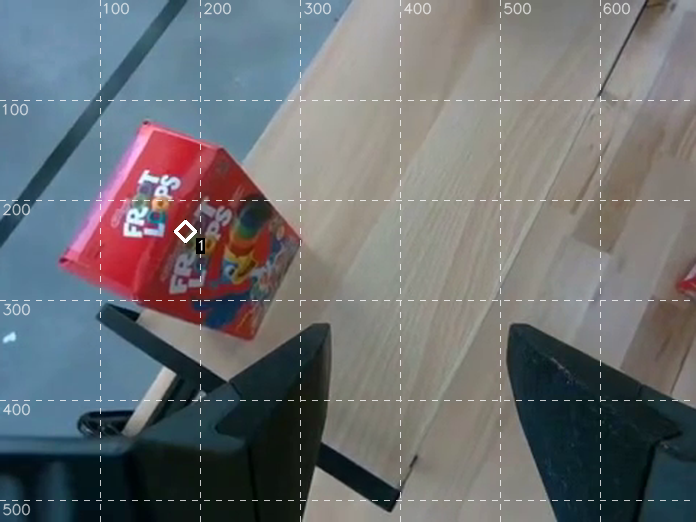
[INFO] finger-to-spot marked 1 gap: 5.1 inches
